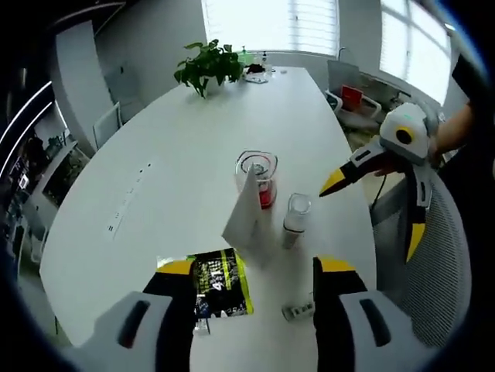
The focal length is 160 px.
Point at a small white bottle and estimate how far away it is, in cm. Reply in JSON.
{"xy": [295, 218], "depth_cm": 18.0}
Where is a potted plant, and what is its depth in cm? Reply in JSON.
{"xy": [207, 66], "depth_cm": 61.9}
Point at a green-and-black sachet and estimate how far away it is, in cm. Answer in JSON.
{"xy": [220, 283], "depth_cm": 22.6}
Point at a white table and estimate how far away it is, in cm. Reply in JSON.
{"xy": [186, 155], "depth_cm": 45.2}
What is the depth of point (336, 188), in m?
0.218
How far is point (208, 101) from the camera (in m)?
0.752
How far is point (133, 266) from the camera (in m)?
0.242
